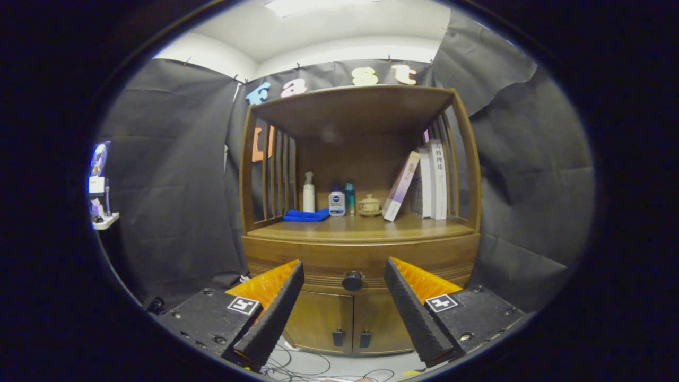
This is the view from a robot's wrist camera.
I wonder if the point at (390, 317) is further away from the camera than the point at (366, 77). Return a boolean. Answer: false
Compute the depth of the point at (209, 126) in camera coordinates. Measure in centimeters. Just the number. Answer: 81.8
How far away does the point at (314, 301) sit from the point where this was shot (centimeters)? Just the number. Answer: 31.5
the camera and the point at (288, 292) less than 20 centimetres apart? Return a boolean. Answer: true
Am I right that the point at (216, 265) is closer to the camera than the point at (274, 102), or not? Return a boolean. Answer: false
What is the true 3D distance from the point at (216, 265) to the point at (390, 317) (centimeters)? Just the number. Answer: 119.5
